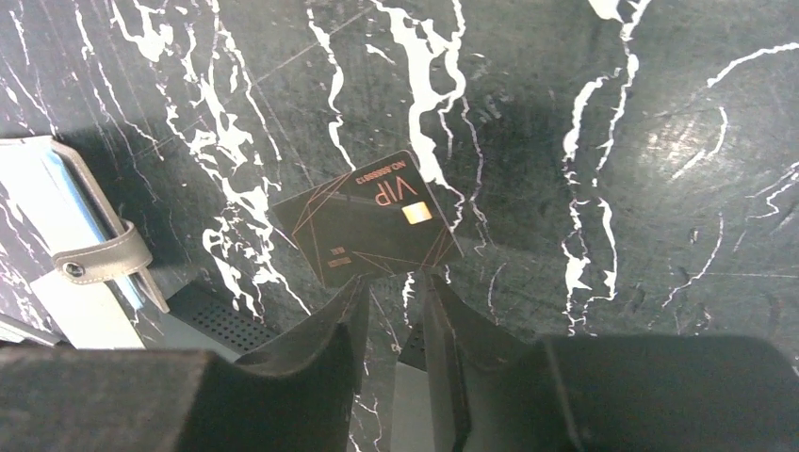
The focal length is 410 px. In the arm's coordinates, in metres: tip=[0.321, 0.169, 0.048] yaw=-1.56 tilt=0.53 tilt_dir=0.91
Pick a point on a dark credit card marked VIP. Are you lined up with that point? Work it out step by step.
Dark credit card marked VIP: at (365, 225)
Going straight down, the gripper lands at: (428, 235)
Gap right in the picture ≈ -0.030 m
Gap up in the picture ≈ -0.003 m
Picture right, in the arm's axes = (cos(yaw), sin(yaw)) = (cos(-1.56), sin(-1.56)) = (0.011, -1.000)
Picture up, in the arm's axes = (-sin(yaw), cos(yaw)) = (1.000, 0.011)
Move = gap right × picture right + gap up × picture up = -0.030 × (0.011, -1.000) + (-0.003) × (1.000, 0.011) = (-0.003, 0.030) m
Goal = tip + move = (0.321, 0.169) + (-0.003, 0.030) = (0.318, 0.199) m
Distance to move = √((-0.003)² + 0.030²) = 0.030 m
Lined up (within 0.02 m)? 0.030 ≥ 0.02, so no
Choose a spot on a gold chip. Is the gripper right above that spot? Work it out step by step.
Gold chip: at (417, 212)
Going straight down, the gripper lands at: (428, 235)
Gap right in the picture ≈ -0.005 m
Gap up in the picture ≈ 0.010 m
Picture right, in the arm's axes = (cos(yaw), sin(yaw)) = (cos(-1.56), sin(-1.56)) = (0.011, -1.000)
Picture up, in the arm's axes = (-sin(yaw), cos(yaw)) = (1.000, 0.011)
Move = gap right × picture right + gap up × picture up = -0.005 × (0.011, -1.000) + 0.010 × (1.000, 0.011) = (0.010, 0.005) m
Goal = tip + move = (0.321, 0.169) + (0.010, 0.005) = (0.331, 0.174) m
Distance to move = √(0.010² + 0.005²) = 0.011 m
Lined up (within 0.02 m)? 0.011 < 0.02, so yes
